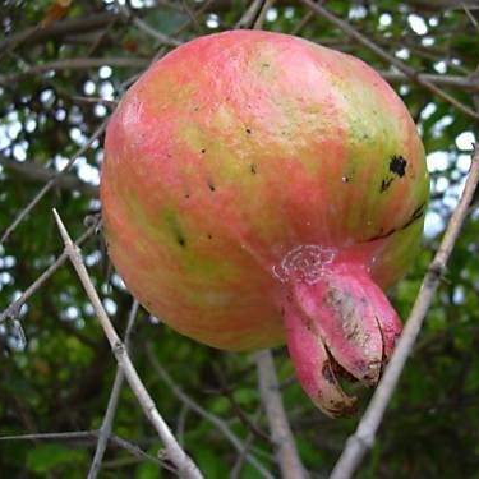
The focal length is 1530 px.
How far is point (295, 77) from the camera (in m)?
0.412
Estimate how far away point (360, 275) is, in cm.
42.4
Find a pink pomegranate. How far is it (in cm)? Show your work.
Pixel: (266, 203)
Edge pixels: (178, 50), (373, 383)
Apparent span = sqrt((373 - 178)^2 + (383 - 50)^2) = 386 px
Physical span: about 10.4 cm
Distance = focal length * physical span / apparent span = 1530 * 10.4 / 386 = 41.2 cm
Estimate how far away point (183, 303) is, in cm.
41.7
